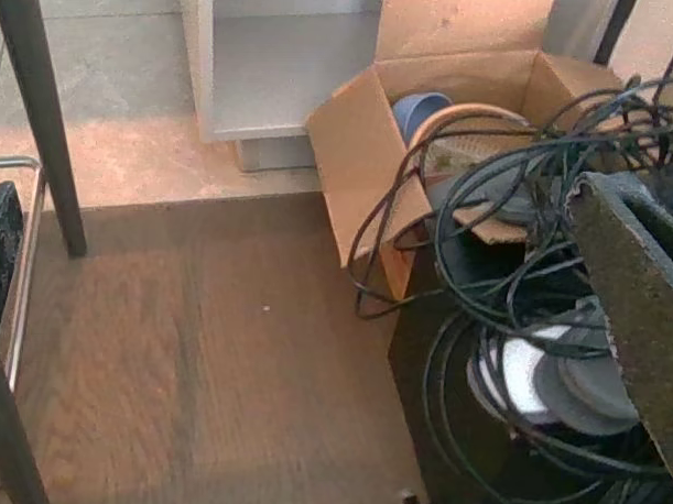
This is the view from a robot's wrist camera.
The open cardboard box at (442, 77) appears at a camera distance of 1011 mm.
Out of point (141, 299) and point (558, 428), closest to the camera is point (558, 428).
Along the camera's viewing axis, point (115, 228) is 1009 mm out.
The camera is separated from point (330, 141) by 936 mm.
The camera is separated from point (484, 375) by 590 mm.
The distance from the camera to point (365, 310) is 964 mm.
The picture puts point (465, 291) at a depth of 613 mm.
